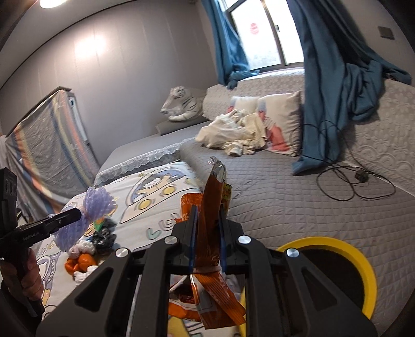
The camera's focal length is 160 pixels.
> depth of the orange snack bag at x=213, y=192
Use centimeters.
10.2 cm
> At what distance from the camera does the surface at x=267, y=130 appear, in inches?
36.3 in
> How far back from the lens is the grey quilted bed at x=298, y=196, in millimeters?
508 mm
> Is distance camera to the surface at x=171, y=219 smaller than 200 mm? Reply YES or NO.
NO
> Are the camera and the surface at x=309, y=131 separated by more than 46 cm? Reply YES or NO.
YES
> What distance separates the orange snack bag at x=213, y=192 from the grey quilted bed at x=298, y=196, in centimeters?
53.0 cm
